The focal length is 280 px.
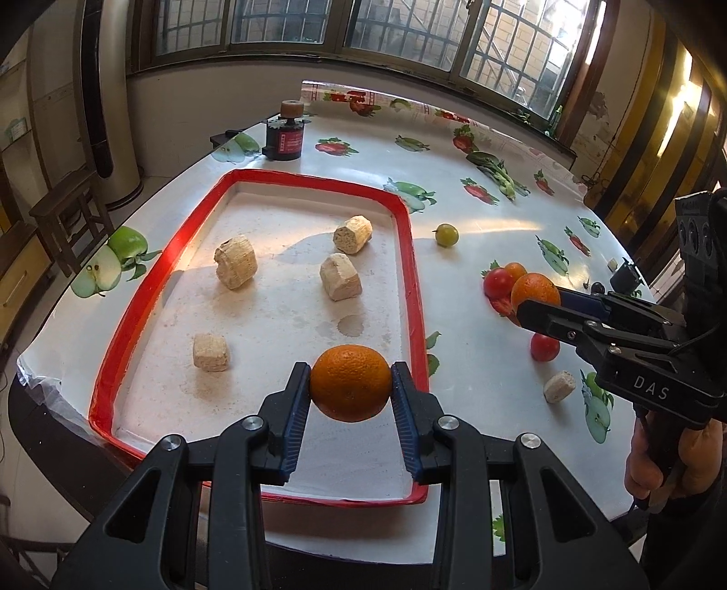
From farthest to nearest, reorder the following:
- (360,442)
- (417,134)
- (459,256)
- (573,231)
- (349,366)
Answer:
(417,134), (573,231), (459,256), (360,442), (349,366)

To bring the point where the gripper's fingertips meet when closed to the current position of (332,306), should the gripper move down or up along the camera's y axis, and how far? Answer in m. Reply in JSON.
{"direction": "up", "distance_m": 0.028}

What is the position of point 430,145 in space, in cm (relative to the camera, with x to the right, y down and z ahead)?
(18.6, -35.1, 55.8)

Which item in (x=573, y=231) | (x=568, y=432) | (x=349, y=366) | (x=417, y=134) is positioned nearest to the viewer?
(x=349, y=366)

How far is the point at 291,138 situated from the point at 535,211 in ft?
1.594

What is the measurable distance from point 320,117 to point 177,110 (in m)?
1.392

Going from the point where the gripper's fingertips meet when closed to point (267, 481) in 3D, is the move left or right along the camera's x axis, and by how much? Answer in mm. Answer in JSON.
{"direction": "left", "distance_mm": 23}

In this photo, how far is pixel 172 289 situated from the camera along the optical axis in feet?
0.662

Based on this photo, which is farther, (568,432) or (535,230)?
(535,230)

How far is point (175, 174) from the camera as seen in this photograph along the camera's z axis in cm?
158.2

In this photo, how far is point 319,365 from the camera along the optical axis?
0.112 meters

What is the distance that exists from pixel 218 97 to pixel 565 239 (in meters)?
1.711

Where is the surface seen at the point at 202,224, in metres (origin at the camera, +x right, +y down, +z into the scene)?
(-0.144, -0.071, 0.241)

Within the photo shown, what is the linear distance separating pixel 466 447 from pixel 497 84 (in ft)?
5.777

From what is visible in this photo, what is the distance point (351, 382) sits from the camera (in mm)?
105

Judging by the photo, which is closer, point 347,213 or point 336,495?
point 336,495

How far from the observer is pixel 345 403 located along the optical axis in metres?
0.105

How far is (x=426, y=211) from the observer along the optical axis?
0.353 m

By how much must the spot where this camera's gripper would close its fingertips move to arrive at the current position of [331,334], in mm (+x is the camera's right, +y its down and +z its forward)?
(-13, -7, 77)

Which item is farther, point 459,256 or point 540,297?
point 459,256

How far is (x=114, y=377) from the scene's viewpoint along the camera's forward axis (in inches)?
5.12

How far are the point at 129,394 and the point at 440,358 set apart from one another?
23.8 centimetres

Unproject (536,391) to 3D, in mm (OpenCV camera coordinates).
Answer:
(174, 87, 207)

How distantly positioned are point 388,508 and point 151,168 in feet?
7.558

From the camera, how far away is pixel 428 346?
21.9cm

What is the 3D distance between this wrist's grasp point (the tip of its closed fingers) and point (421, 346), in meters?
0.075

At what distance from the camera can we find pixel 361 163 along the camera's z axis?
41.3cm
